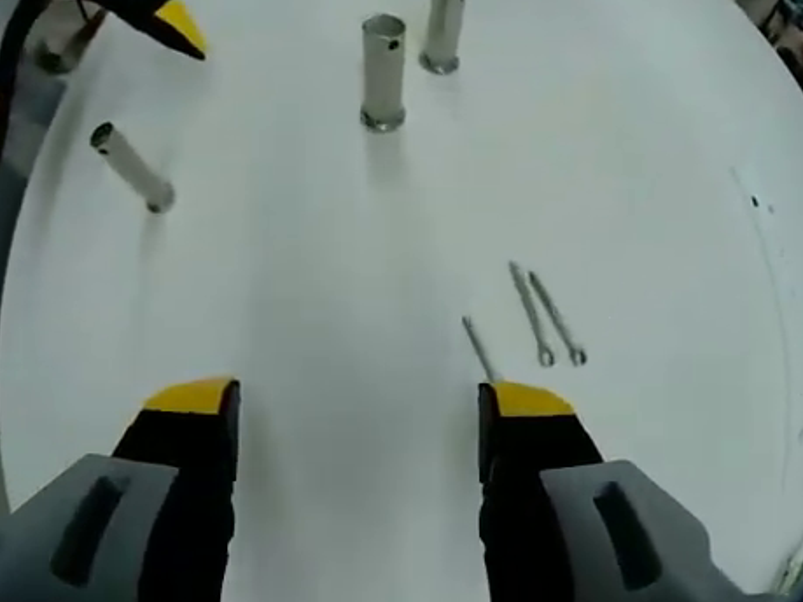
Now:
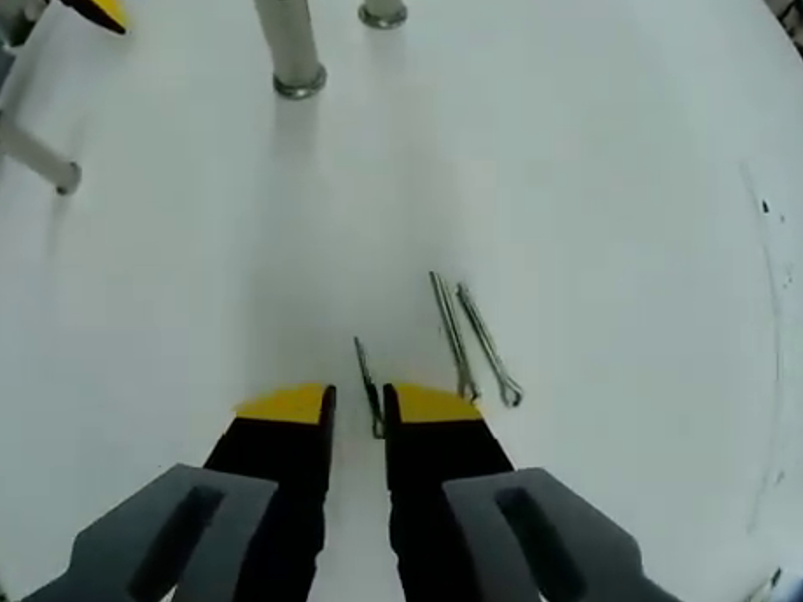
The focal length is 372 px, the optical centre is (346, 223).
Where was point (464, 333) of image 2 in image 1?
[537, 309]
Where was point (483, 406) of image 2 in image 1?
[560, 374]
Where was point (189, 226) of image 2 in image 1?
[302, 238]
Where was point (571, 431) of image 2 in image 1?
[623, 383]
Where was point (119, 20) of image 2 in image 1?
[200, 46]
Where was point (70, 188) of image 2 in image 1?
[164, 207]
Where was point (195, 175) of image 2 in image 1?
[300, 195]
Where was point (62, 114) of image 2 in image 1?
[138, 139]
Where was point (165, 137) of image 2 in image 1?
[263, 162]
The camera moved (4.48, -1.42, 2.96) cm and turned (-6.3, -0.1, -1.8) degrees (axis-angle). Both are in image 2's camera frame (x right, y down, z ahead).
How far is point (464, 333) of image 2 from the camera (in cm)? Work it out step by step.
Match in image 1: (537, 309)
Lens distortion: too large to triangulate
Depth: about 12.7 cm
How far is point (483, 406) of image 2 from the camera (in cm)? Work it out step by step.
Match in image 1: (560, 374)
Lens distortion: too large to triangulate
Depth: about 11.7 cm
